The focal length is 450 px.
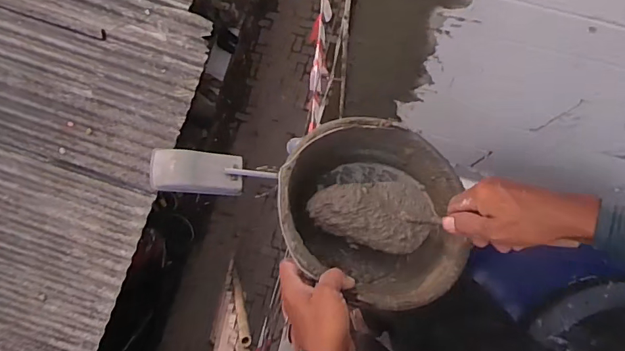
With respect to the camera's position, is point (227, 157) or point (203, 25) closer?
point (227, 157)

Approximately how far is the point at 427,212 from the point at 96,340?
2048 mm

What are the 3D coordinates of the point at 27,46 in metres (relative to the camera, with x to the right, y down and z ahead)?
(-1.559, -0.704, 2.446)

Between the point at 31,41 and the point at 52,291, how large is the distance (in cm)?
136.1

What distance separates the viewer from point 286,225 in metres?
0.521

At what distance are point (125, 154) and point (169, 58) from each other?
0.566 m

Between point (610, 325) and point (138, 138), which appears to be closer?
point (610, 325)

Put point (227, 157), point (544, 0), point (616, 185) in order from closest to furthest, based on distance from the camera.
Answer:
point (544, 0) < point (616, 185) < point (227, 157)

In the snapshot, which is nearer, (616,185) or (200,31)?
(616,185)

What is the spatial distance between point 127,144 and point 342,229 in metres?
2.037

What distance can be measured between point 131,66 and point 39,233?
3.183 ft

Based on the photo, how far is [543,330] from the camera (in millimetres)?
724

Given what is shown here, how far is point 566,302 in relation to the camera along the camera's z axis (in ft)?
2.412

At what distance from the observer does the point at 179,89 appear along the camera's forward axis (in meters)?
2.366

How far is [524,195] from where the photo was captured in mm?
455

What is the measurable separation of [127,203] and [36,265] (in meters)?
0.507

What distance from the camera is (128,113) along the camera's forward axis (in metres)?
2.341

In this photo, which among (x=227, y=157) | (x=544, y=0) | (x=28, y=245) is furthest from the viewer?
(x=28, y=245)

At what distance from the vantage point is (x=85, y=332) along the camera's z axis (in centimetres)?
212.3

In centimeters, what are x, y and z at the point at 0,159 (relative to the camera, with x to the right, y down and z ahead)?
(-157.6, -8.1, 225.4)

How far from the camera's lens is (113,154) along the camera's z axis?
2.350 m

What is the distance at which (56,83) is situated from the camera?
2407 mm

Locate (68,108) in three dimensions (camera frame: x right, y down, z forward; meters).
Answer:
(-1.293, -0.353, 2.361)
